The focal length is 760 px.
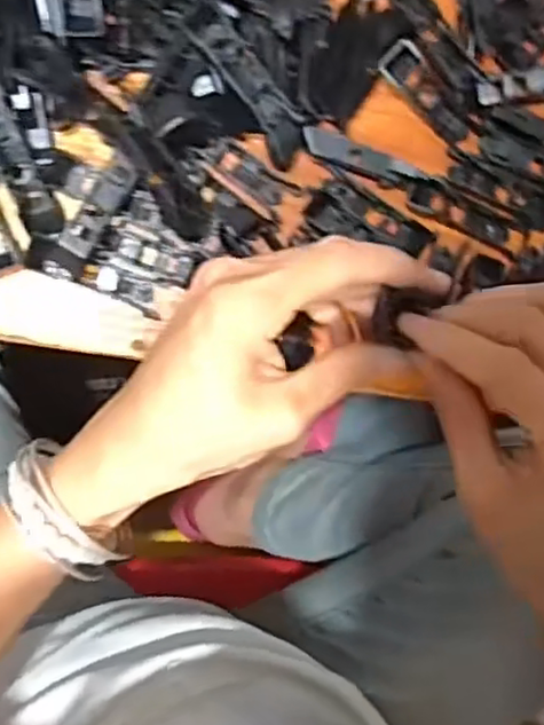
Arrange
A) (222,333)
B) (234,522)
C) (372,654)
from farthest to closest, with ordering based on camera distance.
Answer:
(234,522) > (372,654) > (222,333)

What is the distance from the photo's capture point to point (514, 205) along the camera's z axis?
0.396 m

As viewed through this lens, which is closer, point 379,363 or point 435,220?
point 379,363

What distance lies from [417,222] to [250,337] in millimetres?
177

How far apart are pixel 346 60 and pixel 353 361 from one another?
174 millimetres

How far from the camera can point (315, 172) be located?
38.9cm

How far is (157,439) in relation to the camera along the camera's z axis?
0.865 feet

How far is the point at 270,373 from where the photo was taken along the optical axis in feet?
0.863

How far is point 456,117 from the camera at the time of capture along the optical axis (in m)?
0.392

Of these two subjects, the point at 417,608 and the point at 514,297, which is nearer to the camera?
the point at 514,297

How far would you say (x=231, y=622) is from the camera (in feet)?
1.383

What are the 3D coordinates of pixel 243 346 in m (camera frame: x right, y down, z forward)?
(-0.009, -0.005, 0.249)

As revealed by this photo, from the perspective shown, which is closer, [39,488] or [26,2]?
[39,488]

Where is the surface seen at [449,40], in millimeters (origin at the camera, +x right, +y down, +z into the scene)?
(91, -165, 383)

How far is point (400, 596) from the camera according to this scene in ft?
1.371

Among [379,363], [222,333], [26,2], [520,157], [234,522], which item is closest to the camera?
[222,333]

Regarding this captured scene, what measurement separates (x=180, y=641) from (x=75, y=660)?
5.3 cm

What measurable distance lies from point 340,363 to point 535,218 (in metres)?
0.183

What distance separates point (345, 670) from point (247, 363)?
263 mm

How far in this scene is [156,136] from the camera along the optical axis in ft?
1.146

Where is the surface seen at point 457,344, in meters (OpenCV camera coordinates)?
(0.064, -0.006, 0.258)

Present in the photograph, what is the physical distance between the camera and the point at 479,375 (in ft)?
0.838

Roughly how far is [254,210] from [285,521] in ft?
0.892
